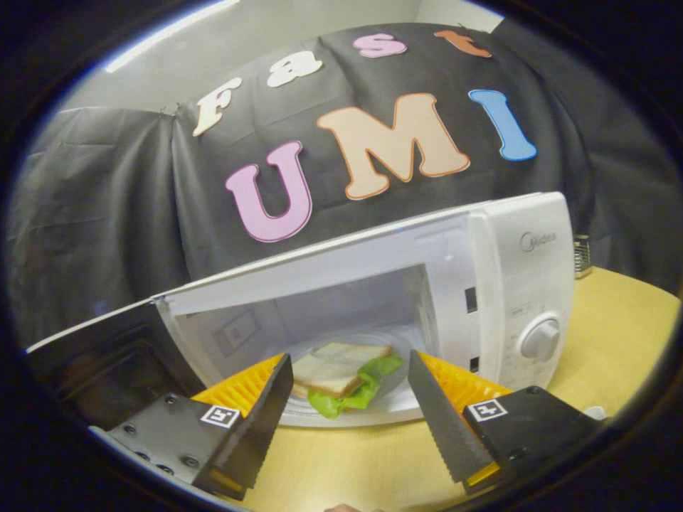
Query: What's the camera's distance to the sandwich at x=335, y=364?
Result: 25.8 cm
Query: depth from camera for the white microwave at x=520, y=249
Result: 11.3 cm
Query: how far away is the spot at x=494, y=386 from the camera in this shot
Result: 7.7 cm
